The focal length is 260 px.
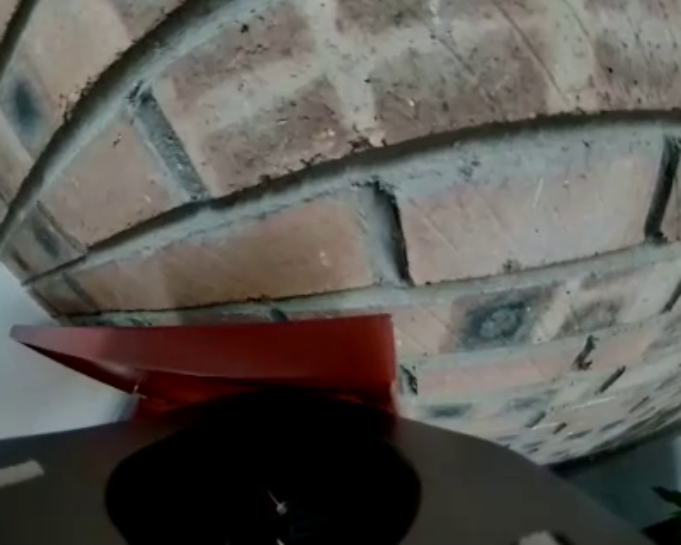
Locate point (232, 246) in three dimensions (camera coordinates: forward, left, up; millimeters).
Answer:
(104, 46, 11)

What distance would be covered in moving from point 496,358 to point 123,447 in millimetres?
182

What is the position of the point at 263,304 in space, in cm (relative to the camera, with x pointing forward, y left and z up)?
(13.1, 4.0, -1.7)

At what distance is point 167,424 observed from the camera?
64 millimetres

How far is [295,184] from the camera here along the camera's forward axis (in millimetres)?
84

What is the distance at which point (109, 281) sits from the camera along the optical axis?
13.5 cm

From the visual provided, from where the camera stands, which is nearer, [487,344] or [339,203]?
[339,203]

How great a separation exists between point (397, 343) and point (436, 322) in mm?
26

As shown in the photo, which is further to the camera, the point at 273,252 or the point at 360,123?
the point at 273,252

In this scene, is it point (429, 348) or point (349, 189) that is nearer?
point (349, 189)

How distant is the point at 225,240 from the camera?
0.103 metres

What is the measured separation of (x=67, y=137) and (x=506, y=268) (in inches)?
7.77

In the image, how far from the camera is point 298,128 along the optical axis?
7.0cm

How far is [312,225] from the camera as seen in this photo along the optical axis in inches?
3.73

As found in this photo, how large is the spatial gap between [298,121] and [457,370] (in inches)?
6.51

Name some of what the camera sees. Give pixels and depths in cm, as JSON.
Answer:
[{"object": "wall", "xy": [414, 89], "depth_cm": 6.2}]

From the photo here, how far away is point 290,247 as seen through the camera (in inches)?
4.06

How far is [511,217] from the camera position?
86 millimetres
